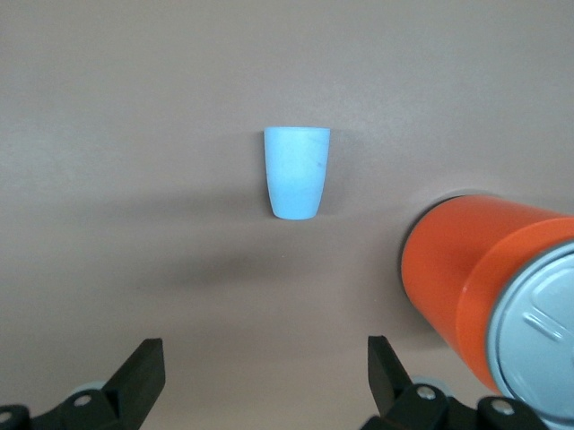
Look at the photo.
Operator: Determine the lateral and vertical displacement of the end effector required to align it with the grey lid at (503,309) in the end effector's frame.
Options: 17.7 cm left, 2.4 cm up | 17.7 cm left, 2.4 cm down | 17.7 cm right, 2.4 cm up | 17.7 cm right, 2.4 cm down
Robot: 17.7 cm right, 2.4 cm down
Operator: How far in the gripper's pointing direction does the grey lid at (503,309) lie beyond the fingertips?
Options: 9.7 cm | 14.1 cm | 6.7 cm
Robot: 9.7 cm
